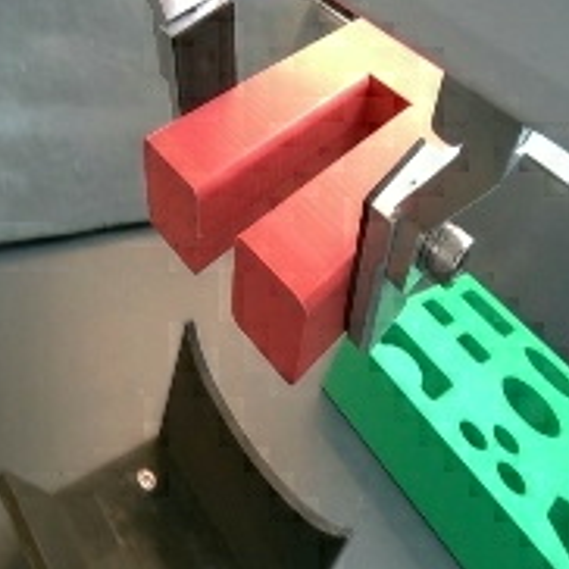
Question: Pixel (14, 351) to pixel (70, 261), how far, in centimeters?
Answer: About 9.1 cm

Question: Which lies at a shorter distance from the camera: pixel (14, 82) or pixel (14, 351)?
Answer: Pixel (14, 351)

Question: Let me know the depth of pixel (307, 79). Report lengths in centimeters.
Answer: About 16.2 cm

Question: Distance of pixel (179, 392) from the lens, in centimeters?
Answer: About 27.6 cm

Question: quick check: pixel (189, 123) or pixel (114, 114) closer to cam?
Answer: Pixel (189, 123)

Question: Distance, pixel (179, 392) to pixel (307, 79), in centimeters?
Answer: About 16.3 cm

Question: Find the distance between pixel (70, 261) and the camera. Report lengths in centimeters.
Answer: About 37.9 cm

Question: Could you tell me how far apart pixel (114, 114) and pixel (14, 82) really are, in centimeters?
Answer: About 8.4 cm

